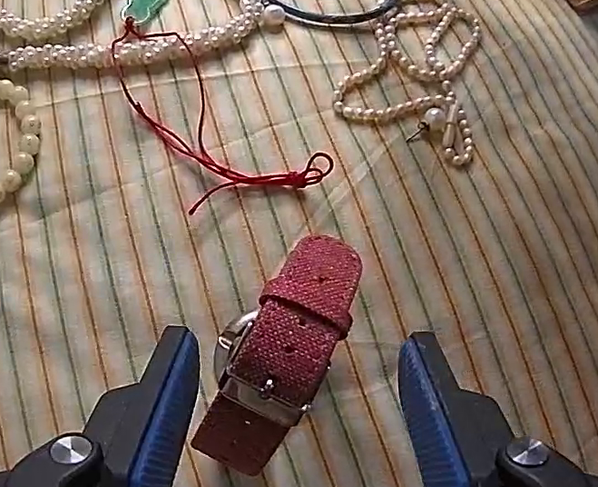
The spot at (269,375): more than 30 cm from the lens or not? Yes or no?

No.

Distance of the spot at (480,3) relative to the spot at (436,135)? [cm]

8.2

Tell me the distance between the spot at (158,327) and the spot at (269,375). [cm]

6.2

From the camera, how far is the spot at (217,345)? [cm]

16.7

